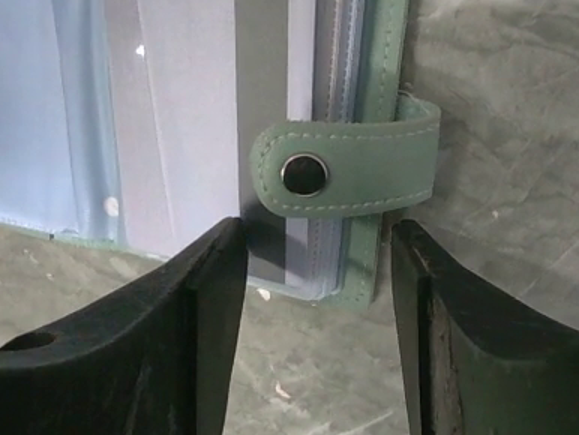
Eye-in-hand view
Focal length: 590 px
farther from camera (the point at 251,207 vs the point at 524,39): The point at 251,207
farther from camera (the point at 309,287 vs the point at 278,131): The point at 309,287
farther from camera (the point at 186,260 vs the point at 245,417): The point at 245,417
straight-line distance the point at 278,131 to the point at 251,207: 35 millimeters
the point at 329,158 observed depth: 123 millimeters
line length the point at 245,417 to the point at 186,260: 101 millimeters
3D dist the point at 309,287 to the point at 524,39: 82 millimeters
